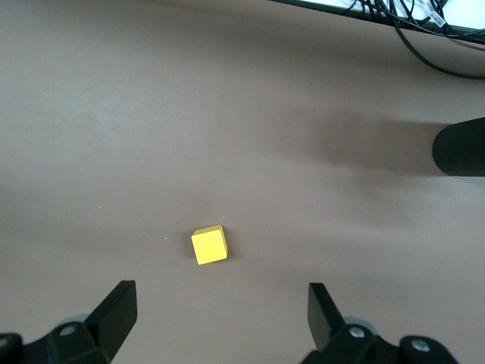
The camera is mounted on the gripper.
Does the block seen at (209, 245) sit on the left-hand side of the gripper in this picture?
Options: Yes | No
Yes
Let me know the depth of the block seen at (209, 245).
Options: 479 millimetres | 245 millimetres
479 millimetres
